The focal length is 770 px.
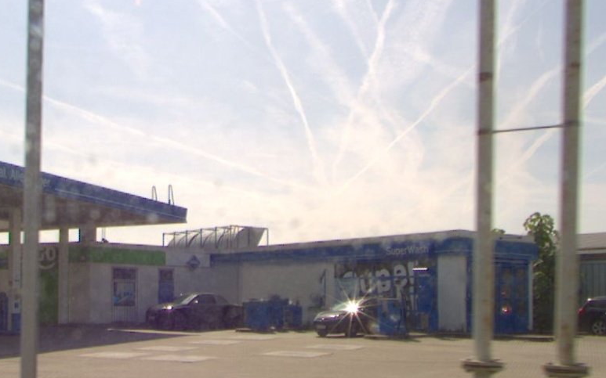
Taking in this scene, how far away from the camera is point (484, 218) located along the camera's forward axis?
375cm

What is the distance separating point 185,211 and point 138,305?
5.68 m

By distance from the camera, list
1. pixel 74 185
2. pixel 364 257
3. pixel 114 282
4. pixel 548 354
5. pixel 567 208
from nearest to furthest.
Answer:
pixel 567 208 → pixel 548 354 → pixel 74 185 → pixel 364 257 → pixel 114 282

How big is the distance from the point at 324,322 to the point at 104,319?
39.7ft

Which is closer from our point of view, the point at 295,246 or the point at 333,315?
the point at 333,315

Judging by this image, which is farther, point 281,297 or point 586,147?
point 281,297

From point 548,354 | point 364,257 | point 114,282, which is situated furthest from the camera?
point 114,282

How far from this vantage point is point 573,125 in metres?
3.63

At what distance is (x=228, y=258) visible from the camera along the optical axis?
40374 mm

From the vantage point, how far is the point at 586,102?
12.0 feet

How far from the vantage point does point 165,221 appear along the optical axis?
3488 cm

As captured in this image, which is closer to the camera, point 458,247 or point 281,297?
point 458,247

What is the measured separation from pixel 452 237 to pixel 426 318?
3321mm

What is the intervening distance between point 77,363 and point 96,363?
46 centimetres

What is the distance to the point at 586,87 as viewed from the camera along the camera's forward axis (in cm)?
368

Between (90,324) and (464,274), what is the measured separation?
644 inches

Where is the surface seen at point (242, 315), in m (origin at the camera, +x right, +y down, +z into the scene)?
(-2.93, 5.91, 37.32)

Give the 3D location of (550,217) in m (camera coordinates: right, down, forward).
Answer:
(10.99, 1.40, 37.81)

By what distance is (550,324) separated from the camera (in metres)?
35.7

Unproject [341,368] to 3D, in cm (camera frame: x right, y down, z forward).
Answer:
(87, 402, 1804)

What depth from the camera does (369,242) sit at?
3412 centimetres

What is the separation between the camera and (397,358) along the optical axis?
68.5ft

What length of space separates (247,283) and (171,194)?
272 inches
